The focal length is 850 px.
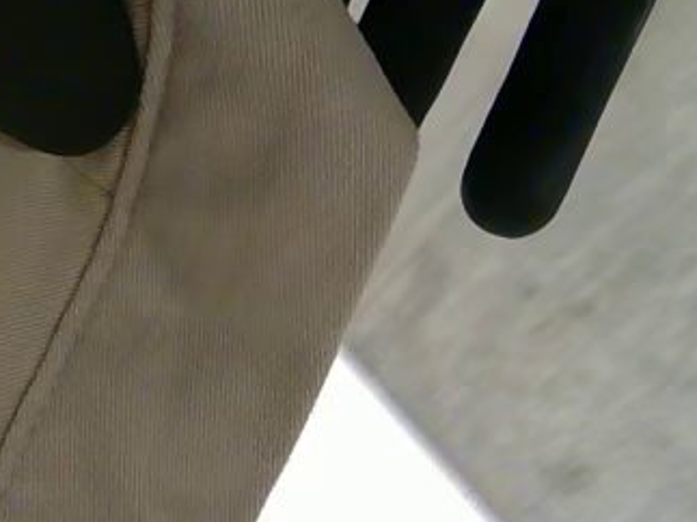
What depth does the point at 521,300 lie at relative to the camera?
0.674 metres

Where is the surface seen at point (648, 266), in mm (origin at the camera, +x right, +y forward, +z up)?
(209, 629, -3)

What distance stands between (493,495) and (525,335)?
0.422 ft

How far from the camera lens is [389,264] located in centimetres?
72.4

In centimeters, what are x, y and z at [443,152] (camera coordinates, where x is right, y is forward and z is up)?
(7.5, 69.8, 8.9)

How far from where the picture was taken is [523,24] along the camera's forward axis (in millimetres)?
661

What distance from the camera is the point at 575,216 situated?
65.1cm

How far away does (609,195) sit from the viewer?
2.096 ft

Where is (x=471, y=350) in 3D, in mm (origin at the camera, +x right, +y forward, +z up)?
(95, 694, -70)

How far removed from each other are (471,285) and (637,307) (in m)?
0.123

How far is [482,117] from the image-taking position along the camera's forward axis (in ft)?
2.237

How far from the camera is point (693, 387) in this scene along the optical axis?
0.620 metres

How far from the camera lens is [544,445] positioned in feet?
2.199

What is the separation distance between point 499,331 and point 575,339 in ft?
0.186

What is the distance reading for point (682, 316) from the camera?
620mm
